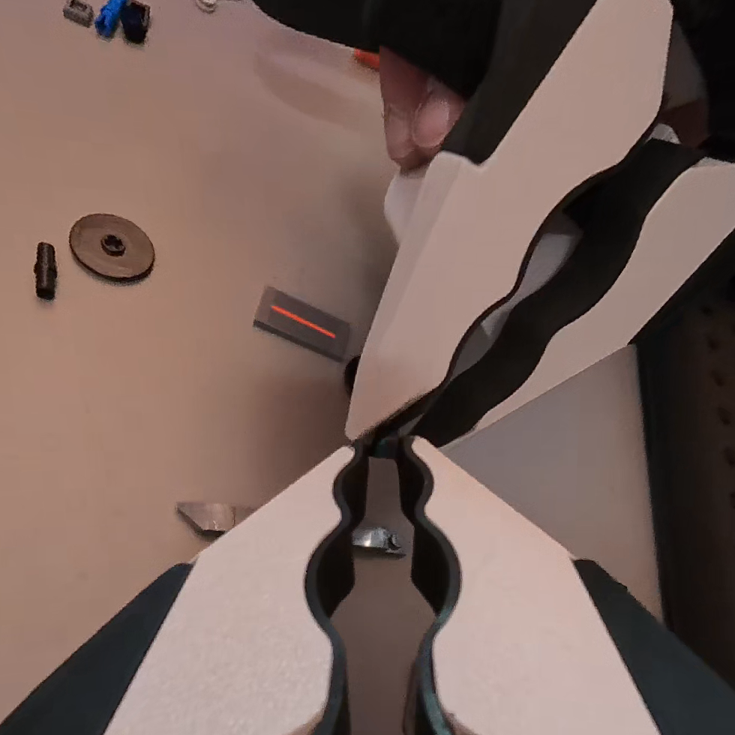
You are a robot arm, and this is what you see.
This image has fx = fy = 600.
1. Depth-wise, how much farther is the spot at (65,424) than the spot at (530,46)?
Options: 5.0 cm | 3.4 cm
5.0 cm
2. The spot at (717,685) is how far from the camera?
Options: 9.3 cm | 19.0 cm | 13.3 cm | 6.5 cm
6.5 cm
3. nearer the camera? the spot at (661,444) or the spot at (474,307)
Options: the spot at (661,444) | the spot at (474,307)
the spot at (474,307)
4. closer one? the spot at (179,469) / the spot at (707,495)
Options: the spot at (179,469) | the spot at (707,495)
the spot at (179,469)
